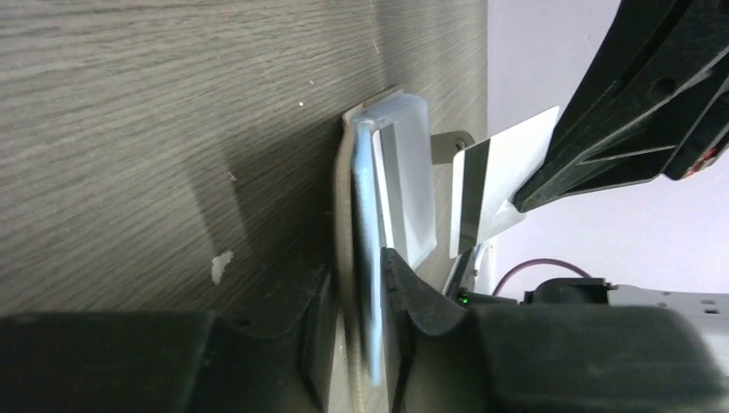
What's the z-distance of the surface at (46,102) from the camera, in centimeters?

Close to 7.1 cm.

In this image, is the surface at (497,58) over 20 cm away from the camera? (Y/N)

Y

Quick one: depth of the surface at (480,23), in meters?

0.462 m from the camera.

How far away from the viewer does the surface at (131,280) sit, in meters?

Depth: 0.088 m.

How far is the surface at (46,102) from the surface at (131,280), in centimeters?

Looks like 4.2 cm.

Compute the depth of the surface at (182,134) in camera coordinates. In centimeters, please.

Approximately 9.8 cm.

